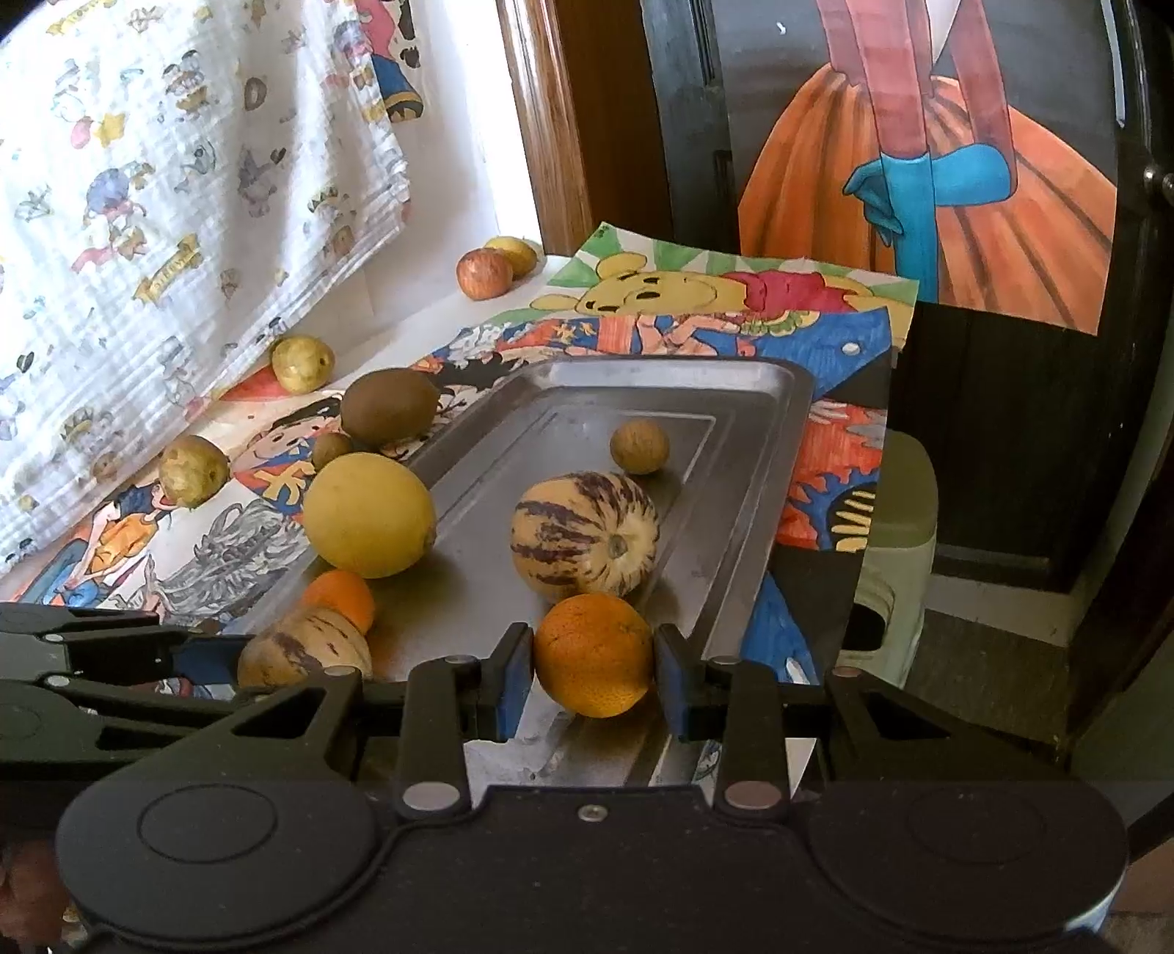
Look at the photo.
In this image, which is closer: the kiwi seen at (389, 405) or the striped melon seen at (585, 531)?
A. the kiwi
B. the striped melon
B
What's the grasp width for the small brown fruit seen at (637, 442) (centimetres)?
2.8 cm.
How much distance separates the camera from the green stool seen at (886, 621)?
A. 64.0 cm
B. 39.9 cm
A
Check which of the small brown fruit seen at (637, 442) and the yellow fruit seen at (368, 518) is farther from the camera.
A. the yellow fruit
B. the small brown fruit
B
